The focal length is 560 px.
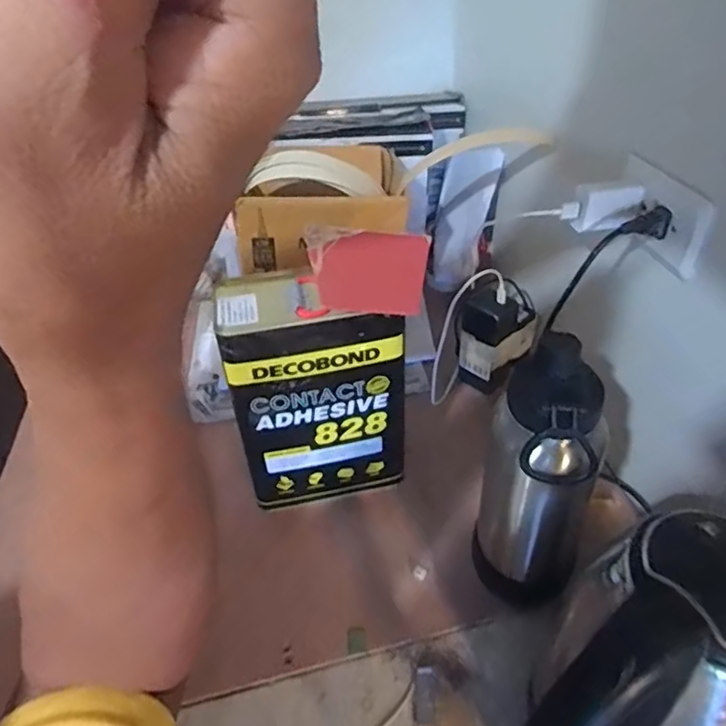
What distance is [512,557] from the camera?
49.2 cm

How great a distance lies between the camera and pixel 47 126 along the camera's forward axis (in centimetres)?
8.5

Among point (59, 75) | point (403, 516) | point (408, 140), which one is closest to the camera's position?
point (59, 75)

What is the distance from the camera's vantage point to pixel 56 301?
0.11m

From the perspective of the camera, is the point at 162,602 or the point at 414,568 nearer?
the point at 162,602

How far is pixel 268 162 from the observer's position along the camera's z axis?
0.66 meters

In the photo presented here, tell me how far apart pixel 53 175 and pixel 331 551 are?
1.742 feet

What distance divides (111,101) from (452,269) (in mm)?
801

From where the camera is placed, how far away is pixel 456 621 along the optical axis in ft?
1.69

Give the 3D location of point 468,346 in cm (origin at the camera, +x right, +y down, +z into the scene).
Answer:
(13.8, -2.3, 72.1)

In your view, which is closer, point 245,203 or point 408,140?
point 245,203

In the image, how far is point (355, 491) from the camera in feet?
2.04

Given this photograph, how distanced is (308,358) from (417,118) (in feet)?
1.64

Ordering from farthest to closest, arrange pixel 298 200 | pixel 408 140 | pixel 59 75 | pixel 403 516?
pixel 408 140, pixel 298 200, pixel 403 516, pixel 59 75

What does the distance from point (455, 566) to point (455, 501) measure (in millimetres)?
63

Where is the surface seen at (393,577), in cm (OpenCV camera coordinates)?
(3.1, 20.1, 55.1)

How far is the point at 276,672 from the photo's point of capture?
0.50 meters

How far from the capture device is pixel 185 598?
243 mm

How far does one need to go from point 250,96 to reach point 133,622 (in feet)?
0.70

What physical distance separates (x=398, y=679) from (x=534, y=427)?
251 millimetres

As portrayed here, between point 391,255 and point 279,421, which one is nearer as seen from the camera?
point 391,255

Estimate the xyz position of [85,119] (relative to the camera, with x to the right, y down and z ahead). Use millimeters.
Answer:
(-43, -38, 87)

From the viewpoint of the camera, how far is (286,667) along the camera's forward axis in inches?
19.82
